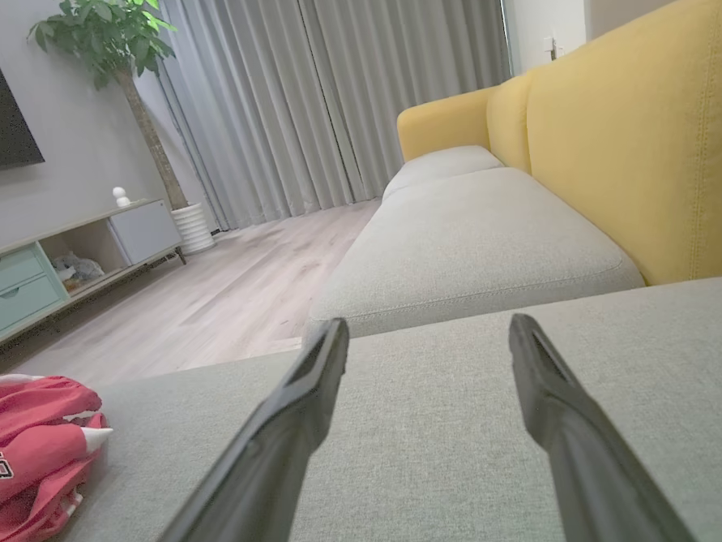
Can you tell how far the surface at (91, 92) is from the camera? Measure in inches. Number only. 119.5
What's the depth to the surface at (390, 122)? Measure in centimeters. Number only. 349.4
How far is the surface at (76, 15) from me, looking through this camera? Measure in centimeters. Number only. 282.2
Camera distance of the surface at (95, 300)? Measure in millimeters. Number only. 2809
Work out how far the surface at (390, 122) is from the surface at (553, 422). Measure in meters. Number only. 3.662
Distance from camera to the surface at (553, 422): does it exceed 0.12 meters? No
